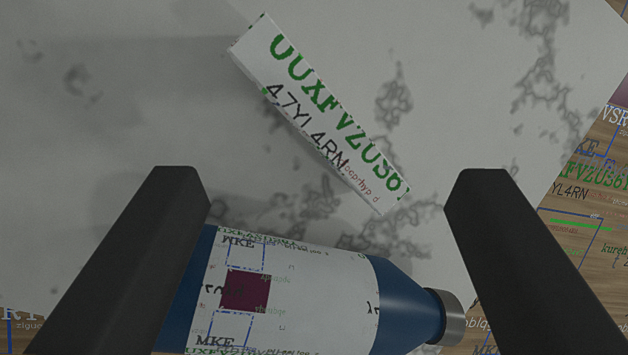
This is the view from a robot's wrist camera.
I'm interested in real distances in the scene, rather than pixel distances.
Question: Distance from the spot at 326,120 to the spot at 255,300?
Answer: 75 mm.

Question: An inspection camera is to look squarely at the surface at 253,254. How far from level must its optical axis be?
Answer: 23°.

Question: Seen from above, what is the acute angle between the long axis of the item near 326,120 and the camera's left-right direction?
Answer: 48°.

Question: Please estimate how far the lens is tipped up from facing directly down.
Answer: 19°.

